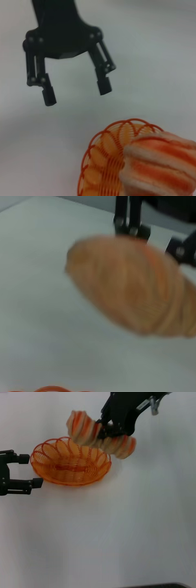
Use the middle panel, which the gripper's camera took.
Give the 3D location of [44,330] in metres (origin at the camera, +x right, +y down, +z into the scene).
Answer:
(-0.053, 0.036, 0.499)

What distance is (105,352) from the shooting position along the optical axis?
1.597 feet

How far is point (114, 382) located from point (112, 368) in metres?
0.020

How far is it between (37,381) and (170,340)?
16.1 centimetres

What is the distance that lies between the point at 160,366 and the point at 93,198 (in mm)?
448

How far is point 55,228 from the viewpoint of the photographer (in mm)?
738

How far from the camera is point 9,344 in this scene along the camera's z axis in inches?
18.44

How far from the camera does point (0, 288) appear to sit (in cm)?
55.5

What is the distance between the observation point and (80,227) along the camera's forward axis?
0.760 metres

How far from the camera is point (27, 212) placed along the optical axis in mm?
773

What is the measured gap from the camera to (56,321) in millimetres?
517

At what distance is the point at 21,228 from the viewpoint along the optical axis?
71.5 cm

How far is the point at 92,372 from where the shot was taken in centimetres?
45.5

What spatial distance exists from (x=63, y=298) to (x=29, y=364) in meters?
0.129

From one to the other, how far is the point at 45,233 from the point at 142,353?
28.4cm

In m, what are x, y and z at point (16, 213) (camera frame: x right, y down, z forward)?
(-0.122, -0.122, 0.761)

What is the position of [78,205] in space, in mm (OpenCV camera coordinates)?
(-32, -147, 842)
